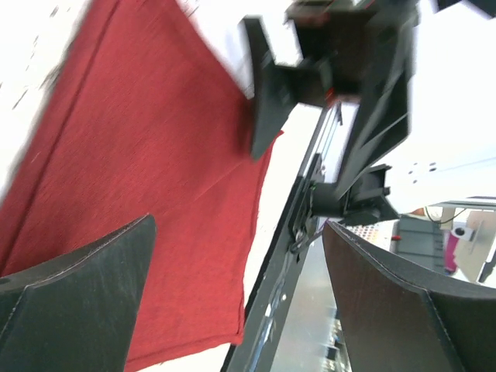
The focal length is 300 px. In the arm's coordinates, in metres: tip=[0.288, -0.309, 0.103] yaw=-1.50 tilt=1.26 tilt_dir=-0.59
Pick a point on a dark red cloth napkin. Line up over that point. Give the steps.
Dark red cloth napkin: at (143, 132)
Spot straight below the gripper: (120, 219)
Offset right in the image ≈ 0.017 m
Offset up in the image ≈ 0.056 m
Image right, in the arm's axes = (cos(yaw), sin(yaw)) = (cos(-1.50), sin(-1.50)) = (0.071, -0.997)
Image up, in the arm's axes = (-sin(yaw), cos(yaw)) = (0.997, 0.071)
Move = offset right × image right + offset up × image up = 0.017 × (0.071, -0.997) + 0.056 × (0.997, 0.071) = (0.057, -0.013) m
Goal = tip + move = (0.288, -0.309) + (0.057, -0.013) = (0.345, -0.322) m
Length of the move = √(0.057² + (-0.013)²) = 0.058 m
Lined up before the move (within 0.02 m)? 0.058 ≥ 0.02, so no
